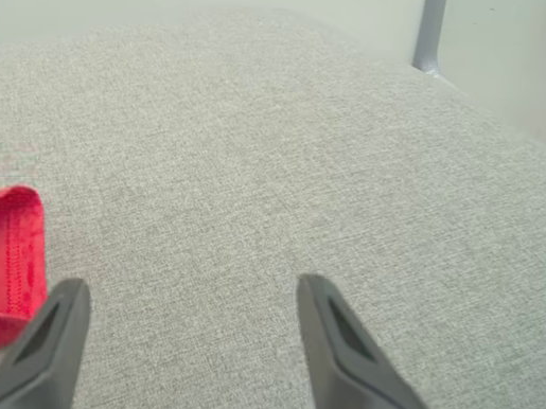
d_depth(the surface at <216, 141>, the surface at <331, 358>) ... 0.22 meters
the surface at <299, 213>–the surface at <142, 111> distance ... 0.13 meters
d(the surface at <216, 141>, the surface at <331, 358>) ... 0.23 meters
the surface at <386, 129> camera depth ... 0.33 meters
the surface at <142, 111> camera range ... 0.33 meters
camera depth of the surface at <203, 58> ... 0.40 meters
